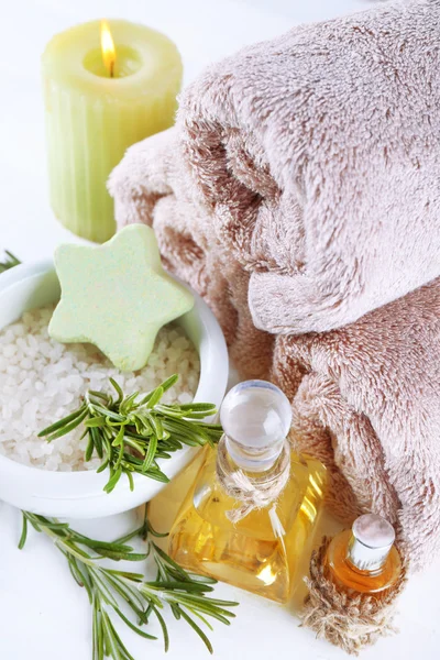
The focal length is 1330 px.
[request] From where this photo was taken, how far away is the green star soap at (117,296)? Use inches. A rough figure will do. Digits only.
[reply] 21
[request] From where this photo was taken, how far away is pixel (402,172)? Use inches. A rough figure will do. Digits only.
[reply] 18
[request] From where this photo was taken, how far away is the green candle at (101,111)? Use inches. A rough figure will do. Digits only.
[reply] 23
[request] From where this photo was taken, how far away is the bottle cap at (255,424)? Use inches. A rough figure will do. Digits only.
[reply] 19
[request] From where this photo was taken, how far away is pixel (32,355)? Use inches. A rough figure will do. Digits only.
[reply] 22
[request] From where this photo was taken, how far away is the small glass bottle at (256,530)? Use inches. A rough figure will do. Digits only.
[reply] 21
